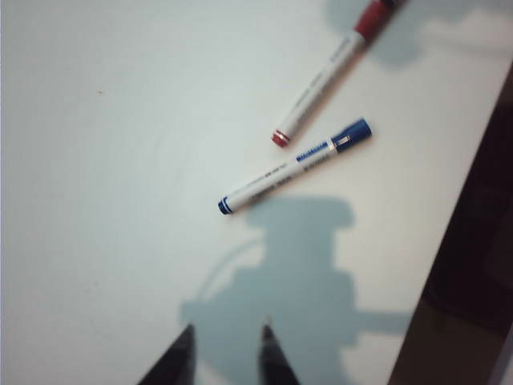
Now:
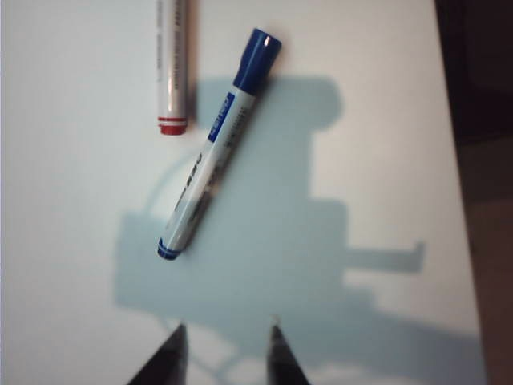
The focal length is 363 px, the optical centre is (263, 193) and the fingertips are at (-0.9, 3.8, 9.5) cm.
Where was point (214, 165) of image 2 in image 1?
[288, 175]
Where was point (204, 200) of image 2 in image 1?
[268, 191]
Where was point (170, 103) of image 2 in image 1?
[288, 127]
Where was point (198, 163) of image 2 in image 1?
[281, 167]
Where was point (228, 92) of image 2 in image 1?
[325, 141]
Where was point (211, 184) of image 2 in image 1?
[279, 184]
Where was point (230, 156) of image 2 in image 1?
[301, 175]
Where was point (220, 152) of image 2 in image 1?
[297, 170]
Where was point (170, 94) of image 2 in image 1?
[291, 122]
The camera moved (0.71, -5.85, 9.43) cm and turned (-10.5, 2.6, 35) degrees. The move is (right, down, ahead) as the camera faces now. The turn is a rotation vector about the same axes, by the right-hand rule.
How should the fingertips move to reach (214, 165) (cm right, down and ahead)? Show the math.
In image 1: (288, 175)
Lens distortion: small
With the camera's turn undone = (288, 175) rotated by (10.5, -2.6, -35) degrees = (238, 105)
Disparity in y = 105 - 165 = -60 px
Pixels from centre = 105 - 193 = -88 px
Depth = (focal length * move down - pixels from centre * move ahead) / disparity = (363 * (-5.85) - (-88) * 9.43) / (-60) = (-2123.55 - (-829.84)) / (-60) = -1293.71 / (-60) = 21.6 cm
Right of the camera = (x - centre x) * depth / focal length = (214 - 263) * 21.6 / 363 = -2.9 cm
Down from the camera = (y - centre y) * depth / focal length = (165 - 193) * 21.6 / 363 = -1.7 cm
Offset = (right, down, depth) - fingertips = (-2.9, -1.7, 21.6) - (-0.9, 3.8, 9.5) = (-2.0, -5.5, 12.1) cm
Between the fingers? no
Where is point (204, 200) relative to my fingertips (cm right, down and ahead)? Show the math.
In image 1: (268, 191)
Lens distortion: small
With the camera's turn undone = (268, 191) rotated by (10.5, -2.6, -35) degrees = (230, 130)
Disparity in y = 130 - 200 = -70 px
Pixels from centre = 130 - 193 = -63 px
Depth = (focal length * move down - pixels from centre * move ahead) / disparity = (363 * (-5.85) - (-63) * 9.43) / (-70) = (-2123.55 - (-594.09)) / (-70) = -1529.46 / (-70) = 21.8 cm
Right of the camera = (x - centre x) * depth / focal length = (204 - 263) * 21.8 / 363 = -3.5 cm
Down from the camera = (y - centre y) * depth / focal length = (200 - 193) * 21.8 / 363 = 0.4 cm
Offset = (right, down, depth) - fingertips = (-3.5, 0.4, 21.8) - (-0.9, 3.8, 9.5) = (-2.6, -3.4, 12.3) cm
Between the fingers? no
